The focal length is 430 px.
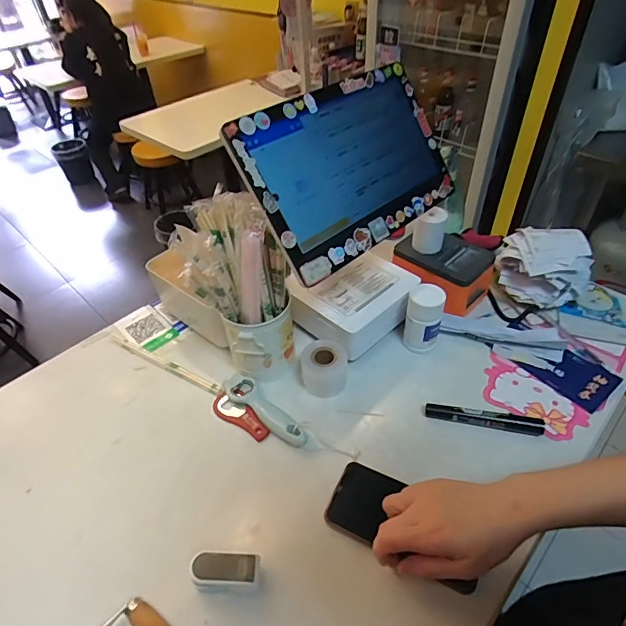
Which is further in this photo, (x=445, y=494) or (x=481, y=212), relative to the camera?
(x=481, y=212)

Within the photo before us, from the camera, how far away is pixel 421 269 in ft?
2.141

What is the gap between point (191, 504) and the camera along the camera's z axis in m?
0.491

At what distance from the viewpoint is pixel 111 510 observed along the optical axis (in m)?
0.488

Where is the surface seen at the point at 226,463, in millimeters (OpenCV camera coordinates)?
(-105, 181, 523)

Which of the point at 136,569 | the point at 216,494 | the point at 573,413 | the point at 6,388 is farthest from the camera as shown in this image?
the point at 6,388

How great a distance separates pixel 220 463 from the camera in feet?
1.713

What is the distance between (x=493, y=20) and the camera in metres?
1.532

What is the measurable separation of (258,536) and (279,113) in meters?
0.452

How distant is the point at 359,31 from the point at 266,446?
5.950 feet

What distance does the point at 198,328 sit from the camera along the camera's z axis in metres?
0.671

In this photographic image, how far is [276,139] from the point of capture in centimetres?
45.9

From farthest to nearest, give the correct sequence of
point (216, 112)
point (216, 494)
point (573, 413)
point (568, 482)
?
point (216, 112)
point (573, 413)
point (216, 494)
point (568, 482)

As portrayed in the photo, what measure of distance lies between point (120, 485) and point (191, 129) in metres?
2.078

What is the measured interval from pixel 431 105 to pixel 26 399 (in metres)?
1.604

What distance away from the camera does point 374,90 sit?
21.15 inches

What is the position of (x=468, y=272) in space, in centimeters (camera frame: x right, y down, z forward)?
(22.9, -6.0, 63.7)

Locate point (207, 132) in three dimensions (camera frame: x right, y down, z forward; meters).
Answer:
(-0.532, -0.917, 2.198)

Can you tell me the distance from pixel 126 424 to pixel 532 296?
611mm

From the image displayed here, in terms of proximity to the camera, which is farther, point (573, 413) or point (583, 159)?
point (583, 159)

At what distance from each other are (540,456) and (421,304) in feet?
0.756

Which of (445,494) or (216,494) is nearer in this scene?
(445,494)

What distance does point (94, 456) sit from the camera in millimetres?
536
